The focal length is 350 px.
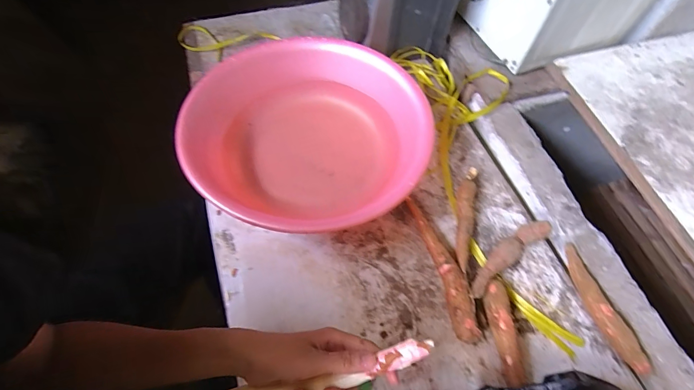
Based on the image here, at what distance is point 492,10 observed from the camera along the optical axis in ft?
2.60

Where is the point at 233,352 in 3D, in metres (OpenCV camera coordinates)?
(-0.112, 0.156, 0.341)

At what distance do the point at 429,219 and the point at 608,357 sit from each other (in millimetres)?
328

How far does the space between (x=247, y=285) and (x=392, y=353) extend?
0.30 meters

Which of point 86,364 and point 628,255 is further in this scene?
point 628,255

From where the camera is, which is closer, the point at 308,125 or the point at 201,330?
the point at 201,330

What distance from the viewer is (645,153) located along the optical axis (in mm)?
643

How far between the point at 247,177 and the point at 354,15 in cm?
44.6

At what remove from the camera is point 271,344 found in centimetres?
34.5

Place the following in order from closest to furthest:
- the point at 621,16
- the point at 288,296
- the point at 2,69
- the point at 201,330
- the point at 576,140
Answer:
the point at 201,330, the point at 288,296, the point at 621,16, the point at 576,140, the point at 2,69

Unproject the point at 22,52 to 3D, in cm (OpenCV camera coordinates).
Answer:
(-107.9, -47.5, 115.0)

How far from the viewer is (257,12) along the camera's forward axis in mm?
917

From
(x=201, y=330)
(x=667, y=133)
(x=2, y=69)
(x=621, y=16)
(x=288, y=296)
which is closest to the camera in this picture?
(x=201, y=330)

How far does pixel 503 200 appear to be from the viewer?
0.65 meters

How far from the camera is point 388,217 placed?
2.020 ft

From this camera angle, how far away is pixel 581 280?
1.792 ft

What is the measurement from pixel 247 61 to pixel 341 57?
7.29 inches

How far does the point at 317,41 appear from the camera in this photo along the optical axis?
697 millimetres

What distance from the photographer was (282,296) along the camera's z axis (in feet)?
1.78

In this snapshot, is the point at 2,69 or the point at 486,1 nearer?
the point at 486,1

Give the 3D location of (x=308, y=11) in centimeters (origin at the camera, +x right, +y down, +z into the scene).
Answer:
(-10.4, -49.1, 92.6)

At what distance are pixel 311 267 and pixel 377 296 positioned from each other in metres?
0.12

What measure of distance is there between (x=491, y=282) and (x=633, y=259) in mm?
1016
